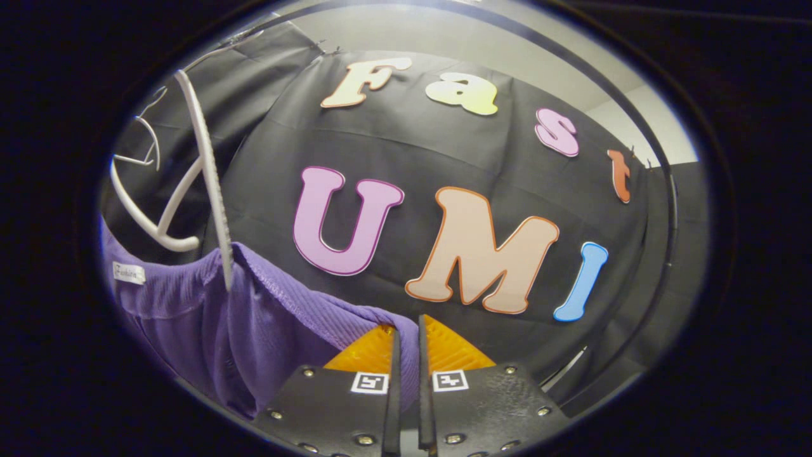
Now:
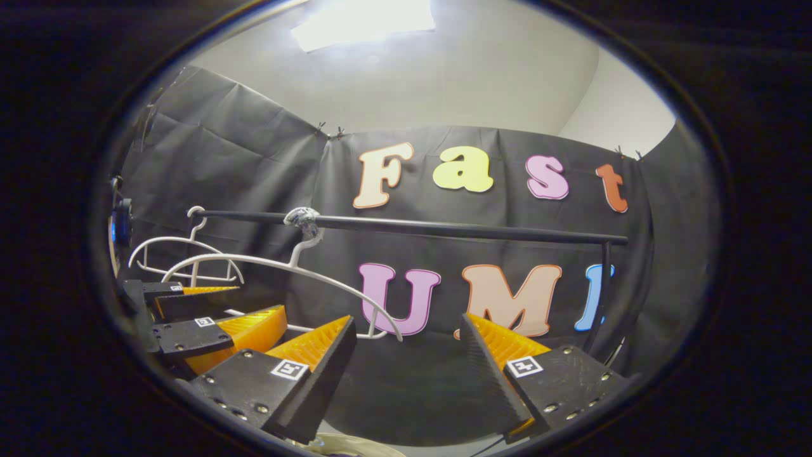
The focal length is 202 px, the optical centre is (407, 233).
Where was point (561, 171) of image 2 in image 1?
[573, 133]
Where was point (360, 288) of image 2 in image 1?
[297, 198]
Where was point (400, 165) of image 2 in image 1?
[391, 73]
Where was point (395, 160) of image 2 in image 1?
[386, 69]
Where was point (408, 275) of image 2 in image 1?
[361, 186]
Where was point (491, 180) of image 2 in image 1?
[495, 108]
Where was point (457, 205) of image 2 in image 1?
[447, 119]
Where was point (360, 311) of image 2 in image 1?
[289, 232]
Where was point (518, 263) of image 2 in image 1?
[510, 205]
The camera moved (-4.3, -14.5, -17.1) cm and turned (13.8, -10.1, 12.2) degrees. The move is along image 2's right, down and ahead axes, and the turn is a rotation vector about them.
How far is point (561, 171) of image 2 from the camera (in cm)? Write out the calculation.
Same point in image 1: (573, 133)
Lens distortion: too large to triangulate
Depth by eye ≈ 63.3 cm
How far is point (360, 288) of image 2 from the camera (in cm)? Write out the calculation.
Same point in image 1: (297, 198)
Lens distortion: too large to triangulate
Depth by eye ≈ 66.2 cm
